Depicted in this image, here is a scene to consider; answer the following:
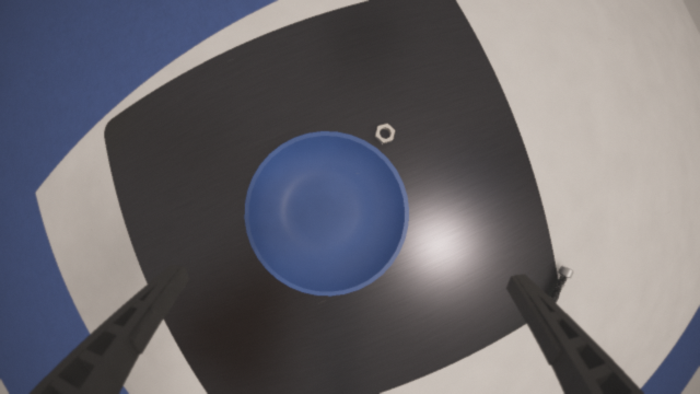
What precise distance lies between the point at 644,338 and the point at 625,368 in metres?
0.054

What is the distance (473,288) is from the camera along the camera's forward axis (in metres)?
0.224

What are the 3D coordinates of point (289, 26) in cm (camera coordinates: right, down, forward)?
(-5.1, -14.3, 21.4)

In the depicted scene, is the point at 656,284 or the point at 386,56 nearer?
the point at 386,56

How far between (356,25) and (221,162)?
15.7 centimetres

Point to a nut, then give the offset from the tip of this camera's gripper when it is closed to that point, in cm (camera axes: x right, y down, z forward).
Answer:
(387, 128), offset (2.9, -7.6, 13.4)

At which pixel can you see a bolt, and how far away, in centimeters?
(561, 281), 21.7 centimeters

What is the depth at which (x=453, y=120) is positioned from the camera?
0.220m

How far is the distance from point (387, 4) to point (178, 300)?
1.037 feet

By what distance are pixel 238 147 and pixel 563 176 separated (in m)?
0.290

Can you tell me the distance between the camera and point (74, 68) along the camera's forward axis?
107.2cm

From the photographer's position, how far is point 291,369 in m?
0.220

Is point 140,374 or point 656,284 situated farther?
point 656,284

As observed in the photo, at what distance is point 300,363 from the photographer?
220 mm

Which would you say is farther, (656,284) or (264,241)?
(656,284)

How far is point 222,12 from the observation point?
3.636 feet

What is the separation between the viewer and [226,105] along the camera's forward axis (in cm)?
21.3

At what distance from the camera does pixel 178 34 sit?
1101mm

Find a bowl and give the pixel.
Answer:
(326, 213)

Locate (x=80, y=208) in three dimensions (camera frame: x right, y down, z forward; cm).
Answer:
(-27.5, 1.2, 20.9)
